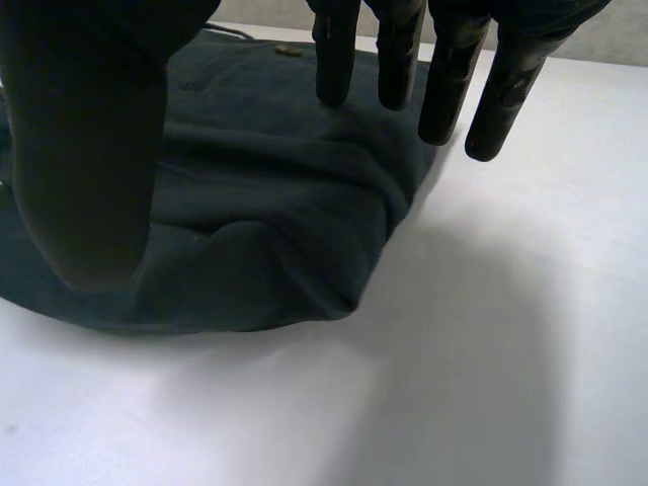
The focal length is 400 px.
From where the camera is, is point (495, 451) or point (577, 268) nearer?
point (495, 451)

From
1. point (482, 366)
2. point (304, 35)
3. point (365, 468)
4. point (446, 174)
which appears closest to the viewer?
point (365, 468)

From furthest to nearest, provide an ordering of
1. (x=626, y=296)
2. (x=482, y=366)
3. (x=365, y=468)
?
(x=626, y=296) → (x=482, y=366) → (x=365, y=468)

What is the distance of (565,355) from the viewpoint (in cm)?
14.0

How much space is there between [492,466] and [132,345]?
0.123 m

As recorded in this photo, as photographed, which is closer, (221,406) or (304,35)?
(221,406)

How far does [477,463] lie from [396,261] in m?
0.090

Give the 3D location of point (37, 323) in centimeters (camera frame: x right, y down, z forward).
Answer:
(-10.9, 3.2, 15.2)

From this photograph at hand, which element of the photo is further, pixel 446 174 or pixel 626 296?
pixel 446 174

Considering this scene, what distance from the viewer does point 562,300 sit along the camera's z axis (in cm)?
16.3

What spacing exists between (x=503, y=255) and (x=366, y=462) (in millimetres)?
120

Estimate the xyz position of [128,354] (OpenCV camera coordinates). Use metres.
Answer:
(-0.068, 0.041, 0.140)

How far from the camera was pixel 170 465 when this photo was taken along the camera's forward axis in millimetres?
112

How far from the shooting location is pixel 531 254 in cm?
18.8

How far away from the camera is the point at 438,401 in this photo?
12.5cm

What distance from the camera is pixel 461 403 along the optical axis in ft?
0.409

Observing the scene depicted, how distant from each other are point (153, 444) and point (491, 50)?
27.59 inches

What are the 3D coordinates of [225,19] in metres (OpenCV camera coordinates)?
(-0.214, -0.494, 0.890)

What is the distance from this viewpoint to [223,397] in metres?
0.127

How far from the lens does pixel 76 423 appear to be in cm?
12.0

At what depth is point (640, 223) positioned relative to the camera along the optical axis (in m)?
0.211

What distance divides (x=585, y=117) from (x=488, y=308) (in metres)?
0.289

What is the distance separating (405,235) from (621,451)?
11.5 cm
